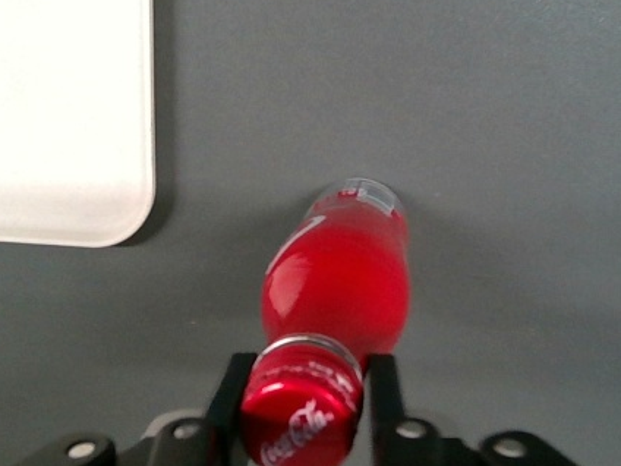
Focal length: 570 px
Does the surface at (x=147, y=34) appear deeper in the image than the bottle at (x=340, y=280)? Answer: Yes.
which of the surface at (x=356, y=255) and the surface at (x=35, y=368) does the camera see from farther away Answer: The surface at (x=35, y=368).
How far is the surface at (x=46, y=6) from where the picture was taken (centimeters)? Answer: ~28 cm.
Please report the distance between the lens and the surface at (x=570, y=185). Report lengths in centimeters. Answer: ~28 cm.
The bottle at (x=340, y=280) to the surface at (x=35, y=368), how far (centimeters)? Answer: ~24 cm.
